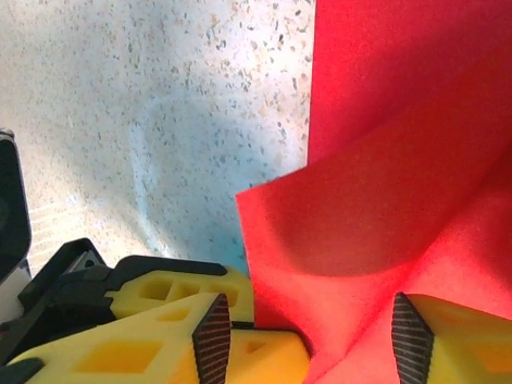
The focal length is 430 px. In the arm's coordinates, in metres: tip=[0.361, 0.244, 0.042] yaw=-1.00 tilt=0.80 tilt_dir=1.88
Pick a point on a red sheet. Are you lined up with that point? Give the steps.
Red sheet: at (495, 37)
Where the gripper would land, going straight down: (368, 277)
Offset right in the image ≈ 0.021 m
Offset up in the image ≈ 0.058 m
Image right, in the arm's axes = (cos(yaw), sin(yaw)) = (cos(-1.00), sin(-1.00)) = (0.540, -0.841)
Image up, in the arm's axes = (-sin(yaw), cos(yaw)) = (0.841, 0.540)
Move = offset right × image right + offset up × image up = 0.021 × (0.540, -0.841) + 0.058 × (0.841, 0.540) = (0.060, 0.014) m
Target = tip + move = (0.361, 0.244) + (0.060, 0.014) = (0.421, 0.258) m
Distance to move = √(0.060² + 0.014²) = 0.062 m
Lined up (within 0.02 m)? 0.062 ≥ 0.02, so no
